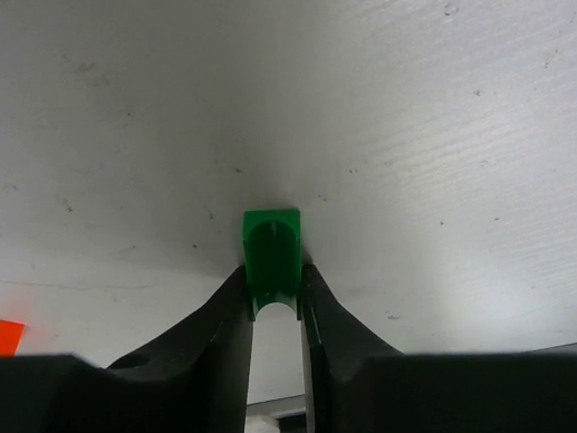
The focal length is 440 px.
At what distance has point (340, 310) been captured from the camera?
101 mm

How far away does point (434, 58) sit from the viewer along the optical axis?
85 millimetres

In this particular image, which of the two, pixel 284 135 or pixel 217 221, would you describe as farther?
pixel 217 221

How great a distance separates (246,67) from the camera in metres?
0.09

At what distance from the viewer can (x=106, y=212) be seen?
11.8 cm

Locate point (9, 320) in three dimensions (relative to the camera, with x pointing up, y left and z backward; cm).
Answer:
(-4.0, 10.7, -16.8)

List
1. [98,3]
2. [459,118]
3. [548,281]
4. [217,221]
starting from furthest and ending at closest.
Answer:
[548,281] > [217,221] > [459,118] > [98,3]

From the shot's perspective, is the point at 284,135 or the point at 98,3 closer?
the point at 98,3

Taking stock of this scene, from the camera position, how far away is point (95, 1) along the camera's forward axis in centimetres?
7.3

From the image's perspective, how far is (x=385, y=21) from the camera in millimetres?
78

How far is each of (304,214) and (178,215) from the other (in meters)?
0.04

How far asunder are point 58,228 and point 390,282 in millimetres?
109

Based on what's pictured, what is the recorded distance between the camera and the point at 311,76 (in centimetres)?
8.7

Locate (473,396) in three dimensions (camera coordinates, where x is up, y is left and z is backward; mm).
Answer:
(-13, -13, -32)

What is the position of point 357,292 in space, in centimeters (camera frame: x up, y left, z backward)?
(-2.9, -2.6, -16.5)

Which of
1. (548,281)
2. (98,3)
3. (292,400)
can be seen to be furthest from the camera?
(292,400)

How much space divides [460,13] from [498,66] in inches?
0.63

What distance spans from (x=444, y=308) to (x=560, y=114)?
0.338 ft

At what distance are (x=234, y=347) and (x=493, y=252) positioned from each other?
0.10 m

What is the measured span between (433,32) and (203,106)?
47 mm

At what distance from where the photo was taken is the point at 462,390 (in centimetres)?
3.2

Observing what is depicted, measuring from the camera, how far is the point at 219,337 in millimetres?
86
